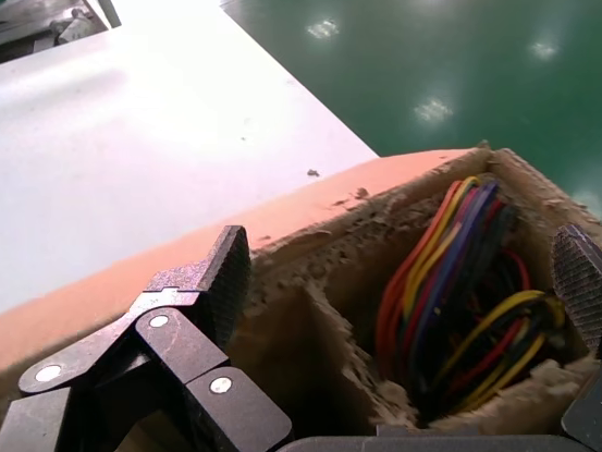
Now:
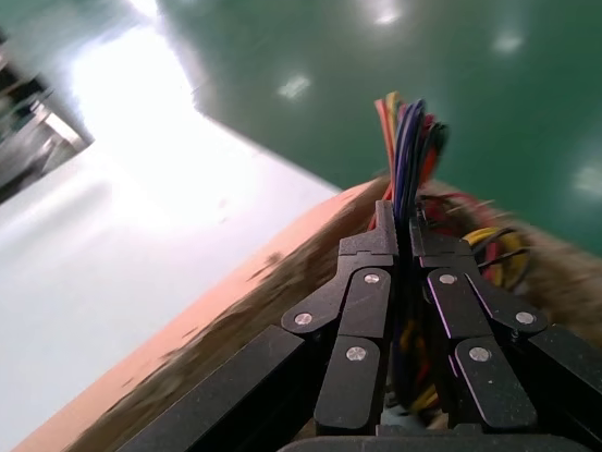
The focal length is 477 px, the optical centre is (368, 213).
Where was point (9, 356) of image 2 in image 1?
out of view
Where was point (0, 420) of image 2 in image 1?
out of view
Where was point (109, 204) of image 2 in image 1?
[125, 91]
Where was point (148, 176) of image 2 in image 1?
[171, 75]
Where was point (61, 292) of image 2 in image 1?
[60, 164]
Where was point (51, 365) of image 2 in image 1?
[38, 231]
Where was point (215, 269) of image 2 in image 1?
[219, 184]
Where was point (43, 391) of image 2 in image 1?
[25, 253]
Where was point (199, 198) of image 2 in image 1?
[218, 111]
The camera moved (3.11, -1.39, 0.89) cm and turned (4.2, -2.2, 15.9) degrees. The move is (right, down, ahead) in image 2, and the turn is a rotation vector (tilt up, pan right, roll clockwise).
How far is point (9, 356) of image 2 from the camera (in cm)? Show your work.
Match in image 1: out of view, so can't triangulate
Depth ≈ 56.8 cm
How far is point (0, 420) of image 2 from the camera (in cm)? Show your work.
Match in image 1: out of view, so can't triangulate
Depth ≈ 51.0 cm
